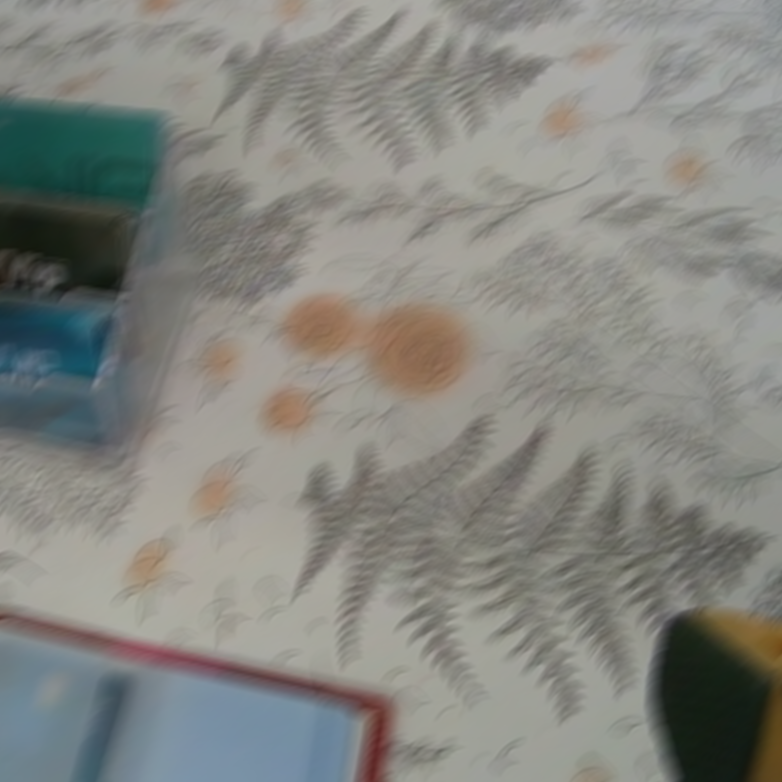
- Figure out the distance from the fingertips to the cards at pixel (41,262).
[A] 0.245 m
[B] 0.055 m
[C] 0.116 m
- A
